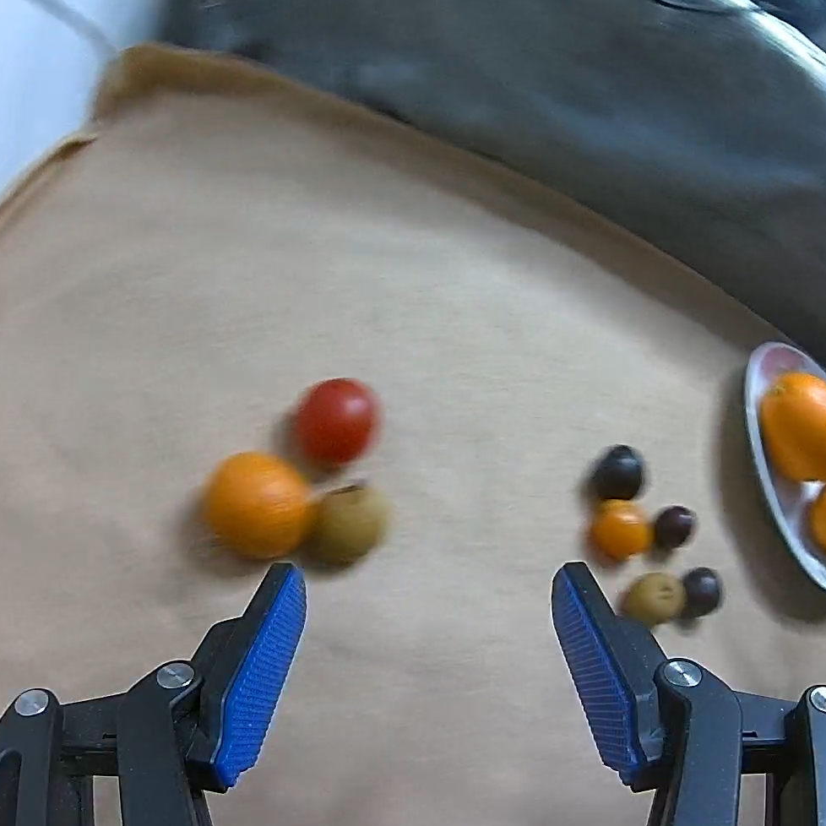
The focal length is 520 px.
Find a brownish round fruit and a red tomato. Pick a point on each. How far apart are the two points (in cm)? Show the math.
Brownish round fruit: pixel (352, 524), depth ≈ 17.6 cm
Red tomato: pixel (338, 419), depth ≈ 18.7 cm
Offset across the image ≈ 3.7 cm
Depth offset = 18.7 - 17.6 = 1.1 cm
Distance = sqrt(offset across the image^2 + depth offset^2) = sqrt(3.7^2 + 1.1^2) = 3.9 cm
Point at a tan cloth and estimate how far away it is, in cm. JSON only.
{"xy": [187, 282], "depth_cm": 20.9}
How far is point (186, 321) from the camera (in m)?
0.202
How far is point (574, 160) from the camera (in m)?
0.259
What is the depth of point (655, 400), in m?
0.278
